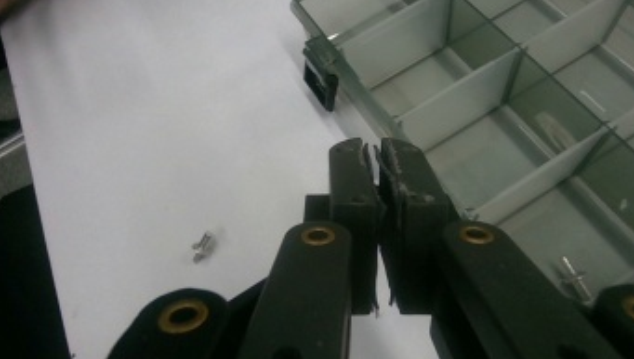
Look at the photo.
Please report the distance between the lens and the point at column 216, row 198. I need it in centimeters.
around 21.7 centimeters
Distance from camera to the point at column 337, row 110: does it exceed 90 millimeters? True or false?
true
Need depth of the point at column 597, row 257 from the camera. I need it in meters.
around 0.162 meters
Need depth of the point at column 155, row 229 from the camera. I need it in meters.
around 0.218 meters
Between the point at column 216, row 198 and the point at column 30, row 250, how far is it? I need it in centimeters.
around 21.5 centimeters
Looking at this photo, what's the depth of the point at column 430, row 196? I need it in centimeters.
around 8.3 centimeters
